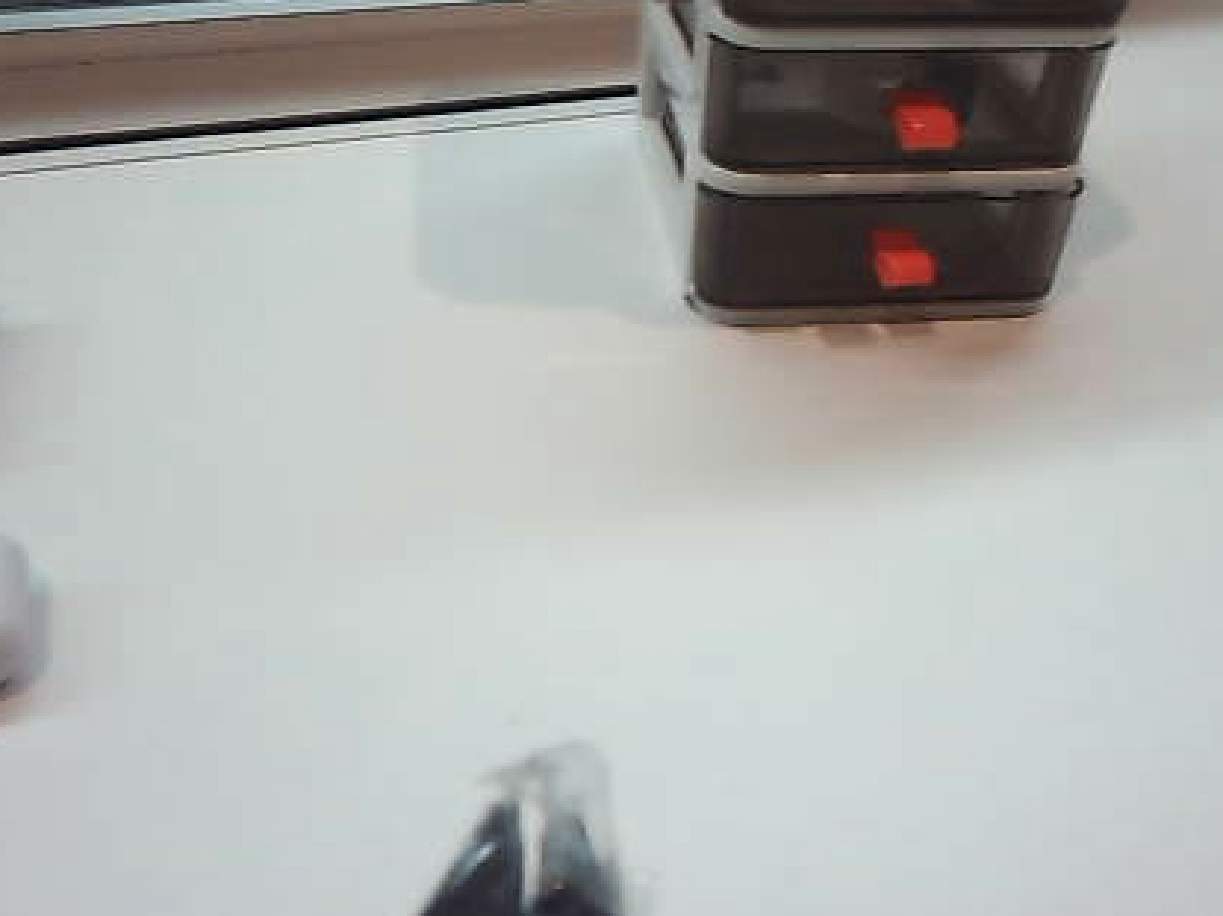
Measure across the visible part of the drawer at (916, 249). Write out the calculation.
True span ~ 12.7 cm
Edges: (693, 251), (1059, 248)
Apparent span = sqrt((1059 - 693)**2 + (251 - 248)**2) = 366 px
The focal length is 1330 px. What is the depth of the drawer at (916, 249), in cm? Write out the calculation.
Depth = focal length * true span / apparent span = 1330 * 12.7 / 366 = 46.2 cm
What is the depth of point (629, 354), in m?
0.440
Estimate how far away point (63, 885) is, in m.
0.266
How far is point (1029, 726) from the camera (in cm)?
31.4
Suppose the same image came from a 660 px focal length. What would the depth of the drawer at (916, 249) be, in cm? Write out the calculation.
Depth = focal length * true span / apparent span = 660 * 12.7 / 366 = 22.9 cm
